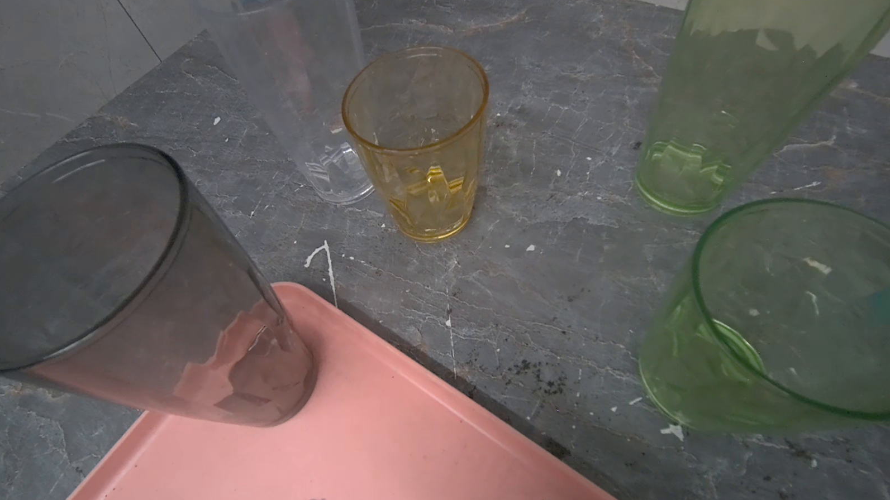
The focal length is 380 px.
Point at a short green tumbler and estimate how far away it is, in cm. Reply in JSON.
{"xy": [860, 345], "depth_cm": 15.5}
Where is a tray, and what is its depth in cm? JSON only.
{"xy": [432, 482], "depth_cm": 20.6}
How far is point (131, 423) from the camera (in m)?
0.25
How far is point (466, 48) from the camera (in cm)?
37.3
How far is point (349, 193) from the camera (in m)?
0.30
